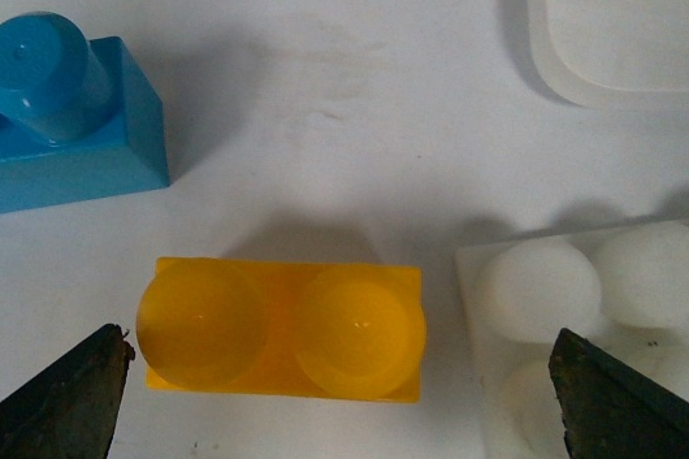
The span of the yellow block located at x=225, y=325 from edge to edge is 3 cm.
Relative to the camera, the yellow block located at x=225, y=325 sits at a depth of 10 cm.
